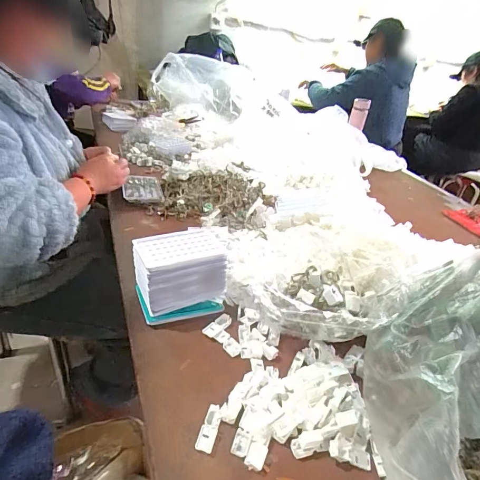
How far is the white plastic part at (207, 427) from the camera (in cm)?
42.3
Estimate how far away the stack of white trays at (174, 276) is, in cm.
58.7
